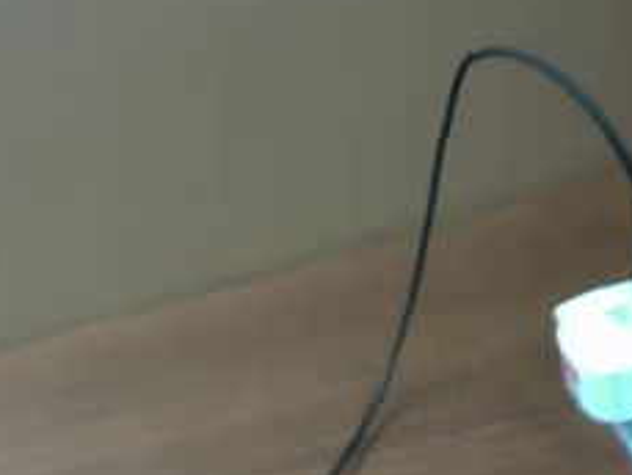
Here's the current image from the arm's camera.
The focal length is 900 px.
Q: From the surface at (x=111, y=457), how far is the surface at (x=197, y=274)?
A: 18.7 cm.
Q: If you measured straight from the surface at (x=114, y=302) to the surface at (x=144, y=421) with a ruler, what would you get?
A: 16.4 cm.
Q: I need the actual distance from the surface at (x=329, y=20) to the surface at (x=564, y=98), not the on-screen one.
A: 16.2 cm.
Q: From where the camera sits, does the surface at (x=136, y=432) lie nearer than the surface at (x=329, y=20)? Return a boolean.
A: True
